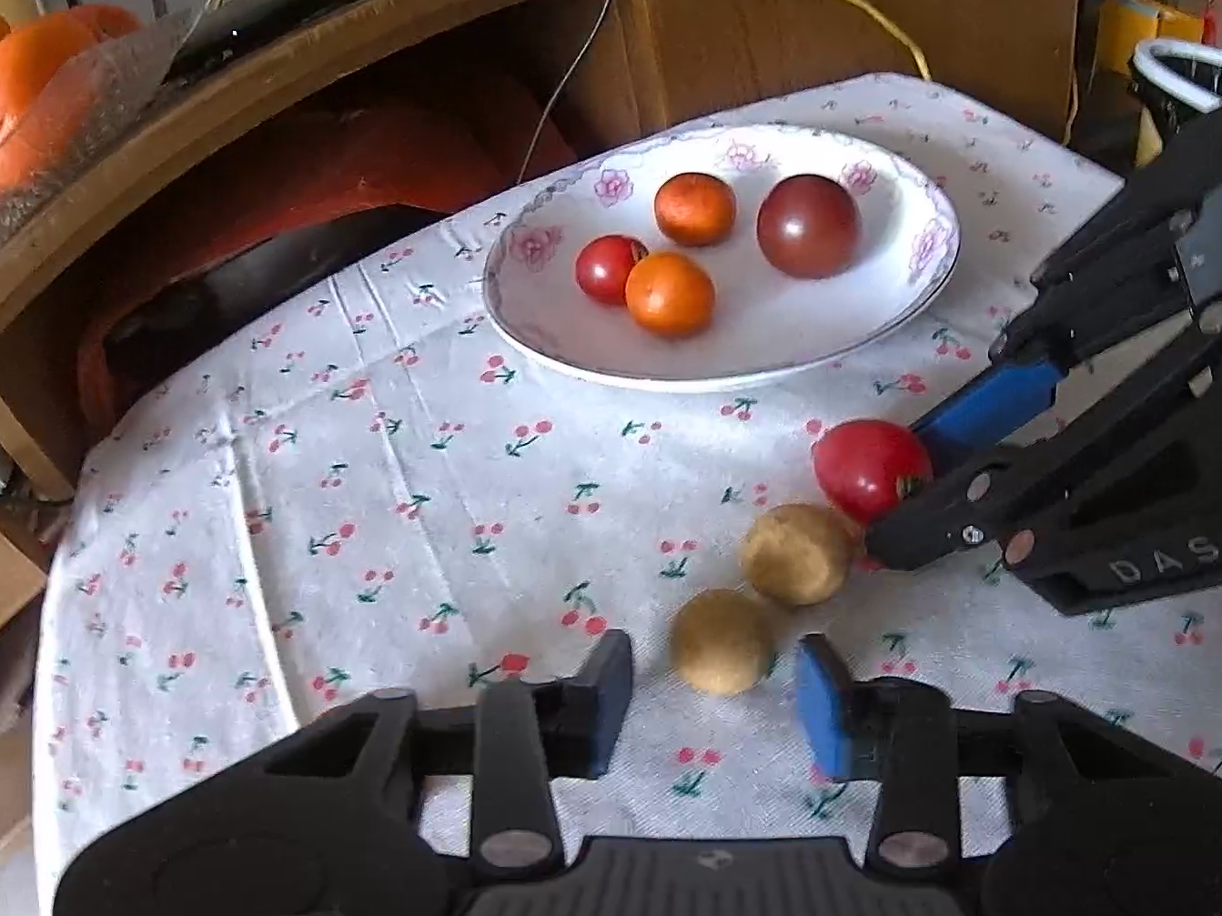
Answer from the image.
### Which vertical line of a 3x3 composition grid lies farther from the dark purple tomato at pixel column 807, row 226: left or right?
Left.

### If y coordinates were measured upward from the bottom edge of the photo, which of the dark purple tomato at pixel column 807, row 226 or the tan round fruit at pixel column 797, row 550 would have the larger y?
The dark purple tomato.

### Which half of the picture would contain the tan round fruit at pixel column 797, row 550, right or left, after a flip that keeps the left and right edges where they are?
Right.

